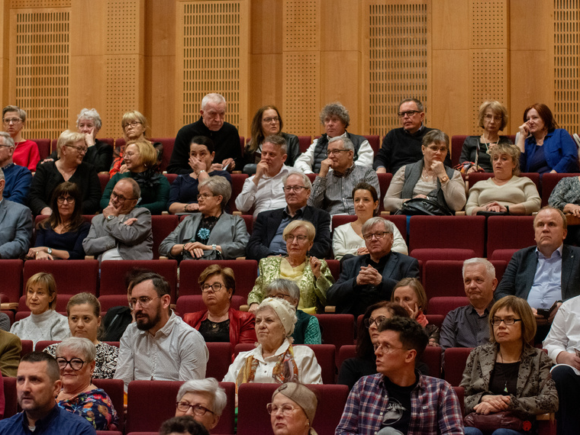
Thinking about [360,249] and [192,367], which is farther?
[360,249]

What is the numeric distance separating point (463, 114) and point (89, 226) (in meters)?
4.18

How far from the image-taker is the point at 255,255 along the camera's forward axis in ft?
27.2

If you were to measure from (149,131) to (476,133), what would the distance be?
2.46 m

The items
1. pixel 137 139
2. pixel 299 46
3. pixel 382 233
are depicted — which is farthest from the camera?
pixel 299 46

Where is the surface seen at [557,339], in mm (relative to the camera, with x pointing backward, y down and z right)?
(-6449, 441, 969)

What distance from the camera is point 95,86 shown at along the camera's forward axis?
42.9 feet

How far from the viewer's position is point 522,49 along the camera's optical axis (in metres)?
12.7

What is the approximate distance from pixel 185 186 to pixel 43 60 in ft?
13.8

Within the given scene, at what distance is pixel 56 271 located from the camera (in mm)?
8140

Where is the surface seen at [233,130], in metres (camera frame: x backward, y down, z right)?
(-10.86, -0.53, -0.35)

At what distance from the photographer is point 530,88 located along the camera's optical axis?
494 inches

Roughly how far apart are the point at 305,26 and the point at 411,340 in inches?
305

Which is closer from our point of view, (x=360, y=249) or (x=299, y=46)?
(x=360, y=249)

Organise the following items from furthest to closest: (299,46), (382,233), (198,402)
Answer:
(299,46) → (382,233) → (198,402)

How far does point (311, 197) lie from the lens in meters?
9.27

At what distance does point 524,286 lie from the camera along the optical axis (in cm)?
735

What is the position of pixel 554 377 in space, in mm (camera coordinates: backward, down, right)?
(-6003, 539, 892)

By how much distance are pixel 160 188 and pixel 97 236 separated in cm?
105

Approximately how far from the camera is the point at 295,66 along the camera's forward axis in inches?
501

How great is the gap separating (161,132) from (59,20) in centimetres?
121

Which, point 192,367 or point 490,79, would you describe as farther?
point 490,79

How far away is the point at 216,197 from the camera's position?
340 inches
